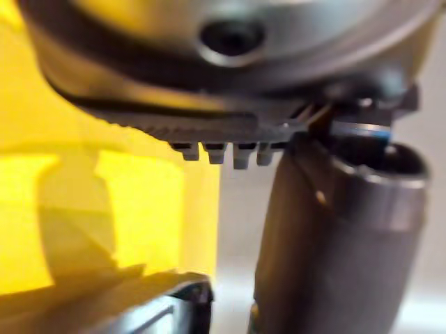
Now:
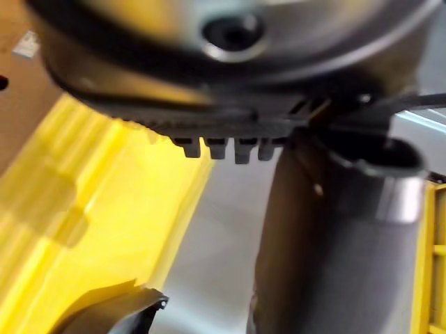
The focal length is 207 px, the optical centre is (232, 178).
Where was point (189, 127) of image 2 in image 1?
on the gripper
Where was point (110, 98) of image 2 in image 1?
on the gripper
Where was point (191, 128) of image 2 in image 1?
on the gripper
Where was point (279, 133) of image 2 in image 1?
on the gripper
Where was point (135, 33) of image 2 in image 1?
on the gripper
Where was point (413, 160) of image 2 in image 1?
on the gripper
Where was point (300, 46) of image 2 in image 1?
moved
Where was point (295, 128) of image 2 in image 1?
on the gripper
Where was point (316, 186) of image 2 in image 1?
on the gripper
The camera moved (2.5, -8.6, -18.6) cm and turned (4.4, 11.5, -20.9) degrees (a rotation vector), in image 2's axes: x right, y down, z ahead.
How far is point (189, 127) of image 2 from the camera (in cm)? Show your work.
Match in image 1: it moves with the camera, so can't triangulate
Depth ≈ 6.7 cm
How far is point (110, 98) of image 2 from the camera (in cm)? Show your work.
Match in image 1: it moves with the camera, so can't triangulate
Depth ≈ 5.0 cm
